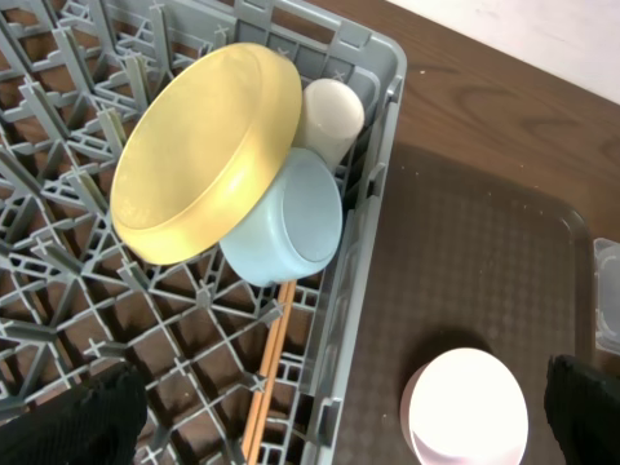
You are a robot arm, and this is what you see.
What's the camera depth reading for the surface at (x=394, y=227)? 44.3 cm
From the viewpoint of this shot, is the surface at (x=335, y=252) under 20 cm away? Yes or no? No
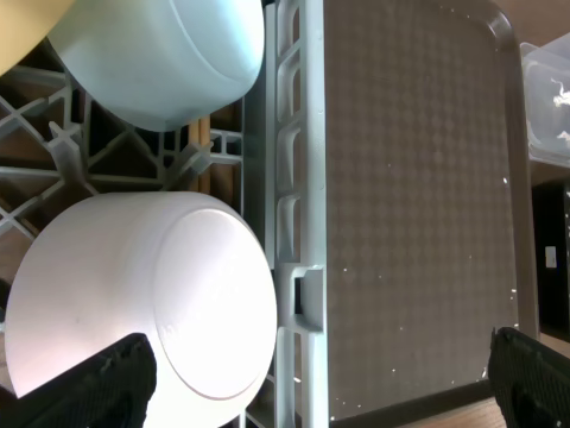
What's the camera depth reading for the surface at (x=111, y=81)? 16.8 cm
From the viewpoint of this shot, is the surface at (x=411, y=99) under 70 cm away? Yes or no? Yes
